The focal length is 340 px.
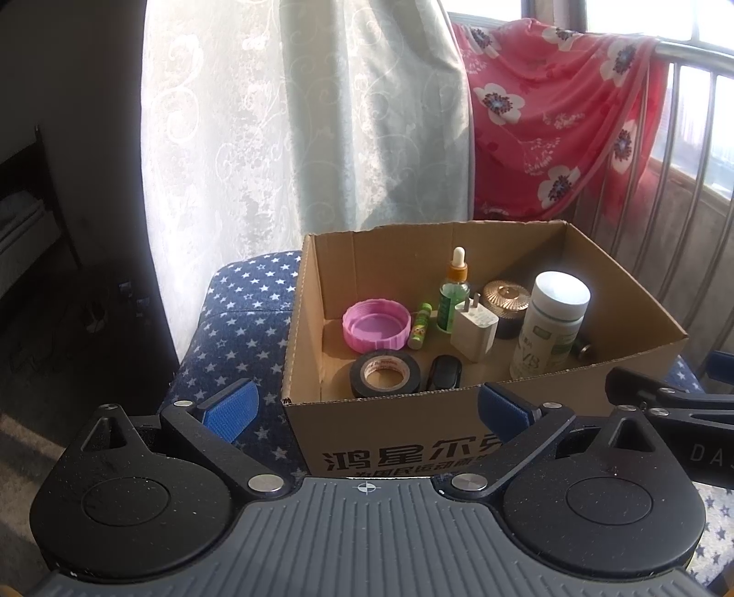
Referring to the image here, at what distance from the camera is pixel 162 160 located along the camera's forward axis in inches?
11.97

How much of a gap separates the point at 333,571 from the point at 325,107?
2.938 ft

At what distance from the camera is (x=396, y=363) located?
1.044 ft

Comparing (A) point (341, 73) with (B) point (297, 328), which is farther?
(A) point (341, 73)

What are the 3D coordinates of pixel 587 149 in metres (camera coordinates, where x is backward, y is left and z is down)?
(-0.941, -0.772, -0.540)

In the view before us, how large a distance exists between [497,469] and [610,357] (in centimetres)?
30.9

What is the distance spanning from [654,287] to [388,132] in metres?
1.025

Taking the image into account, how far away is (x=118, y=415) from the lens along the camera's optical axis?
0.075m

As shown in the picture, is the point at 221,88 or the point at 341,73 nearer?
the point at 221,88

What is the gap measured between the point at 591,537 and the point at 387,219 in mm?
1109

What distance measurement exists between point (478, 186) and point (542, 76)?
0.574 metres

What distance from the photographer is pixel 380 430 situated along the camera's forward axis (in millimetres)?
187

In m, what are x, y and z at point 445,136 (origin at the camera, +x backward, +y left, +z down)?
(-0.978, -0.245, -0.523)

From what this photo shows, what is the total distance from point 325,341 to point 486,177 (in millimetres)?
1214

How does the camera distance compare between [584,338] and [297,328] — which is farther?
[584,338]

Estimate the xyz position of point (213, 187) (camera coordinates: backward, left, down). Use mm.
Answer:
(-443, 224, -166)

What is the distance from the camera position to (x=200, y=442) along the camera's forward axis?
0.232 ft

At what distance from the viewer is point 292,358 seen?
195 mm

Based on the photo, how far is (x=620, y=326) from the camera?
26.5 cm

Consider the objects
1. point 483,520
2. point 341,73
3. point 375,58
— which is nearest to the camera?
point 483,520

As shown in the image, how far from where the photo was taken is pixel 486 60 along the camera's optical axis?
45.76 inches

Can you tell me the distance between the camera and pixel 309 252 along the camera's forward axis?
1.035 feet

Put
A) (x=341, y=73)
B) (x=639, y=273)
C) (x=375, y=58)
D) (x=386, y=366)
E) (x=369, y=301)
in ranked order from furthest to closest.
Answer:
(x=639, y=273) → (x=375, y=58) → (x=341, y=73) → (x=369, y=301) → (x=386, y=366)
